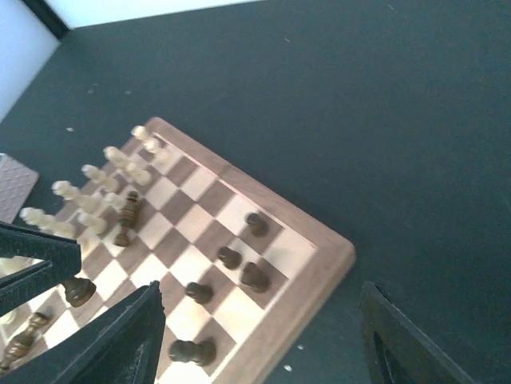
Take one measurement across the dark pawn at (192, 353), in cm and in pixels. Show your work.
Real size ≈ 1.3 cm
Endpoints: (192, 341), (192, 361)
Size in the image = 361 − 341 = 20 px
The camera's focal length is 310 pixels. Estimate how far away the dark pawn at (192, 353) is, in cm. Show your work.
Depth = focal length × real size ÷ size in the image = 310 × 1.3 ÷ 20 = 20.1 cm
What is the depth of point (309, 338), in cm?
24.0
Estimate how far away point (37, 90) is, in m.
0.58
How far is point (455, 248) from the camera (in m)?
0.24
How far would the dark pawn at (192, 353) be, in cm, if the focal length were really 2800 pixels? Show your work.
Depth = focal length × real size ÷ size in the image = 2800 × 1.3 ÷ 20 = 182.0 cm
